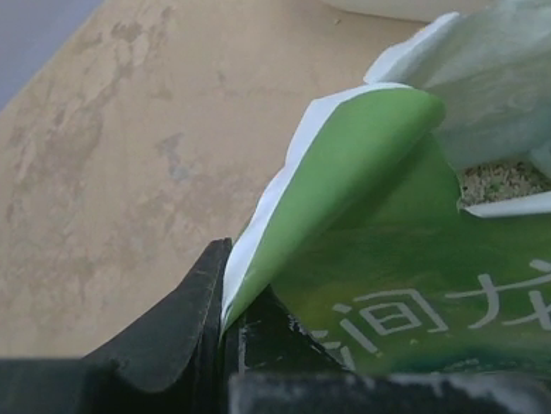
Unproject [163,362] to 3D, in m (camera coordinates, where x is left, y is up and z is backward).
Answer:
(0.015, -0.020, -0.072)

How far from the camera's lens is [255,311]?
0.095m

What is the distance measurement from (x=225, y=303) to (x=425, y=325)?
90 millimetres

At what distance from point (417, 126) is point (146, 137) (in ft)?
1.509

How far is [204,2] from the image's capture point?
0.568m

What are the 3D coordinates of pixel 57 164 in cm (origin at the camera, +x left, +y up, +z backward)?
(23.4, 4.6, -58.3)

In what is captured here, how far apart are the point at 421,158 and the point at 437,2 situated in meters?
0.314

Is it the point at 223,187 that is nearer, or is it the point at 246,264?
the point at 246,264

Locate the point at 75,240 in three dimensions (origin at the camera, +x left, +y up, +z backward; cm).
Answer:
(19.4, -3.2, -53.4)

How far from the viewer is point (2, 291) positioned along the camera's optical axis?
55.5cm

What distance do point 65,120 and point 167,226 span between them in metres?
0.208

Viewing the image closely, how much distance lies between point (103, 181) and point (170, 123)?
0.089 metres

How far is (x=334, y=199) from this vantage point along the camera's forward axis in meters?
0.105

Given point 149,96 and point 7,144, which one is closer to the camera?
point 149,96

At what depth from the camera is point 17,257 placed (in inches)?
22.11

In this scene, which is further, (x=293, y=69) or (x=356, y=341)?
(x=293, y=69)

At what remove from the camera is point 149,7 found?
60.4cm

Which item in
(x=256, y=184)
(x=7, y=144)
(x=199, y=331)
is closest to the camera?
(x=199, y=331)

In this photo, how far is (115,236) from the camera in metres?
0.514

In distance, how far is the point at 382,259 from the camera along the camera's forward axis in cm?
13.9

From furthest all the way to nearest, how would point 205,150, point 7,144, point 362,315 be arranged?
point 7,144 → point 205,150 → point 362,315

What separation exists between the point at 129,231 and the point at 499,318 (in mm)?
394

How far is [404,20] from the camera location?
1.490 ft
